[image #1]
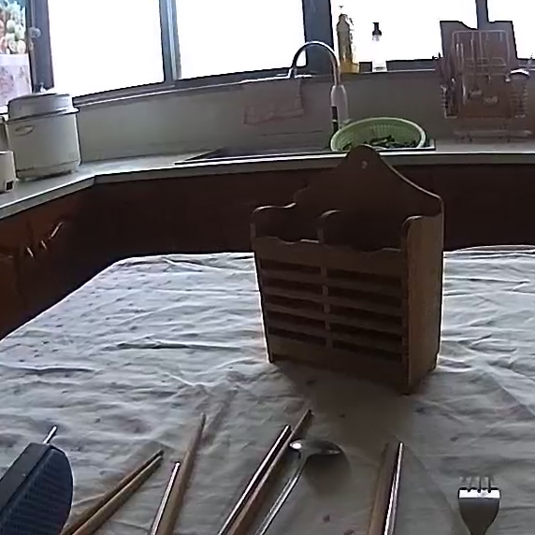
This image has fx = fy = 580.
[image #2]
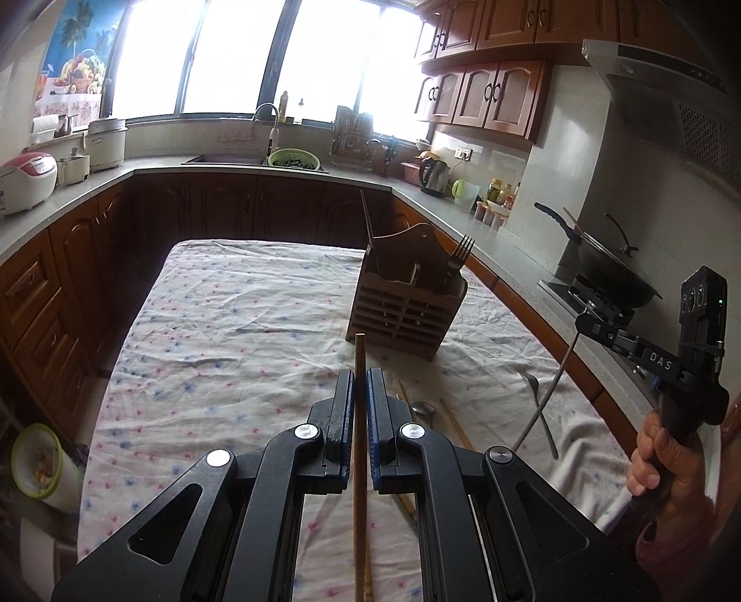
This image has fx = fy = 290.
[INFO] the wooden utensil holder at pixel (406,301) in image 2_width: 14.5 centimetres.
